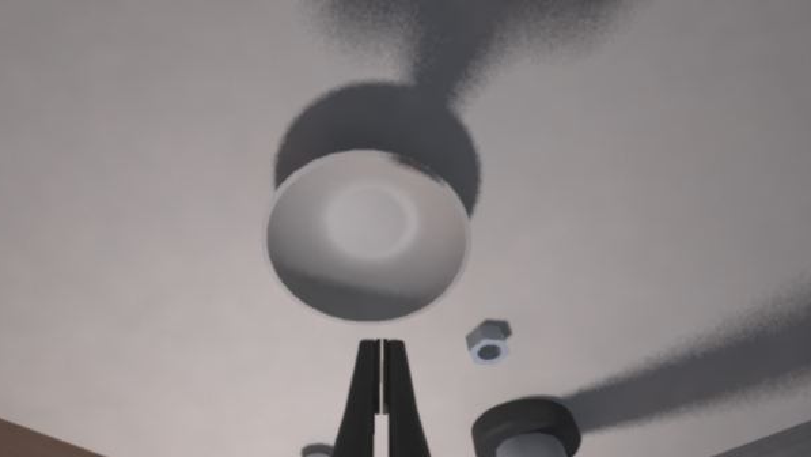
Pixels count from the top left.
How far must you still advance to be level with the nut near [489, 351]? Use a full sentence.
Depth-wise, along the approach, the nut near [489, 351] lies in front of the fingers by 0.087 m.

Looking at the image, how far left or right of the fingertips is the surface at [804, 276]? Use a full sentence.
The lateral move that lines the hand up with the surface at [804, 276] is 0.273 m right.

sideways offset the nut near [489, 351] vs gripper
Use a full sentence.
In the left-right direction, the nut near [489, 351] is displaced from the claw by 0.078 m right.

